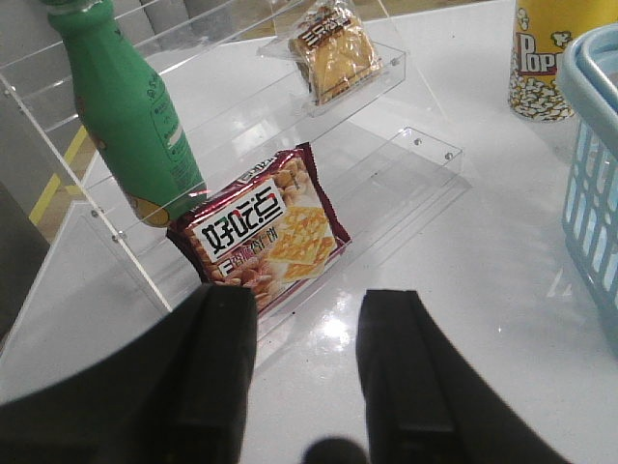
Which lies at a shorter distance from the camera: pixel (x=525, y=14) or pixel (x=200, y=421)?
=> Pixel (x=200, y=421)
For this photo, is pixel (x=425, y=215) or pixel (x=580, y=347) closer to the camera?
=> Pixel (x=580, y=347)
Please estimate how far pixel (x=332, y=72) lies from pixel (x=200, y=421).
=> About 436mm
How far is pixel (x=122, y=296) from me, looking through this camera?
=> About 500mm
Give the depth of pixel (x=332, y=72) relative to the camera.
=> About 472mm
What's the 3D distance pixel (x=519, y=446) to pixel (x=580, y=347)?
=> About 380mm
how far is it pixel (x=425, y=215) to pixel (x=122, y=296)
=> About 333mm
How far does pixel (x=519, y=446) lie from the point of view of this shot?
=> About 67mm
